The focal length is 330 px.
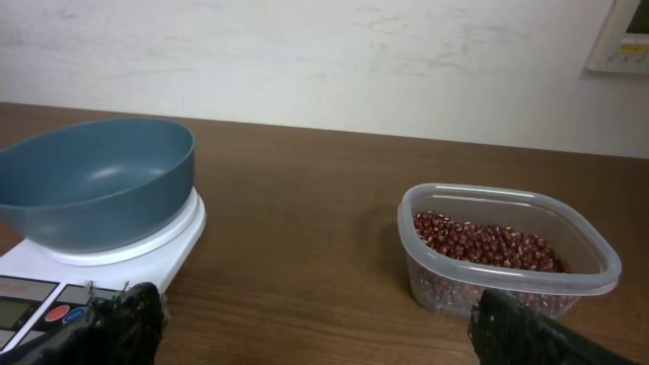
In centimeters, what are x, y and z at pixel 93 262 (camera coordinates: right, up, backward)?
(-19.2, -6.8, -27.6)

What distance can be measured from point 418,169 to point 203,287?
1.143ft

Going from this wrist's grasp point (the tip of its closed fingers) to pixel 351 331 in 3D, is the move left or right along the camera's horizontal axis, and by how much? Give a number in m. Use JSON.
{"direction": "right", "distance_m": 0.024}

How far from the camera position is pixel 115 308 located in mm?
75

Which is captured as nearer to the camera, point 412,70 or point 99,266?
point 99,266

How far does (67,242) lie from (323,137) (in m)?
0.413

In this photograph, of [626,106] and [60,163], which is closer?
[60,163]

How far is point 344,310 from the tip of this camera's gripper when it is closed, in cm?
20.5

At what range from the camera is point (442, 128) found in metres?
0.593

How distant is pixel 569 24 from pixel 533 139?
18.5 cm

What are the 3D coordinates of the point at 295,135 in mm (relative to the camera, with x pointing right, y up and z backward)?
(-47, 83, -594)

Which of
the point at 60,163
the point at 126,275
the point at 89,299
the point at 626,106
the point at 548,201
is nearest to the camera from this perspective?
the point at 89,299

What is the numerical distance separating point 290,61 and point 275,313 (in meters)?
0.428

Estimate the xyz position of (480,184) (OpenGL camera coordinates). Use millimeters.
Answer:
(230, -3, -477)

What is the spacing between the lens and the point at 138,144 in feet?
1.198

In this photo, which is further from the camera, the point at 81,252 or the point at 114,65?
the point at 114,65

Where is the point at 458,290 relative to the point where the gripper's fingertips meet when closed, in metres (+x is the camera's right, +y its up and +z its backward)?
(0.105, -0.049, -0.157)

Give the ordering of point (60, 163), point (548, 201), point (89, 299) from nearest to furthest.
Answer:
point (89, 299), point (548, 201), point (60, 163)

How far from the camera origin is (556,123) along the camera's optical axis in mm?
563

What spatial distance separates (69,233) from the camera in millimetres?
243

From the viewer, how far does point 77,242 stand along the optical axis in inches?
9.99

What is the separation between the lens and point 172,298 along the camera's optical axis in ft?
0.940

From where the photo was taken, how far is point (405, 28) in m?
0.518

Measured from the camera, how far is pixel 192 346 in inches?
9.86

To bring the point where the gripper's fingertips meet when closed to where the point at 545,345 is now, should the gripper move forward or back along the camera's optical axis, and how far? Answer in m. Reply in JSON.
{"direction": "back", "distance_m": 0.027}

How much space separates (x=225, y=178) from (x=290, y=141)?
6.05 inches

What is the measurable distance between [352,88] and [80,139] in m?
0.403
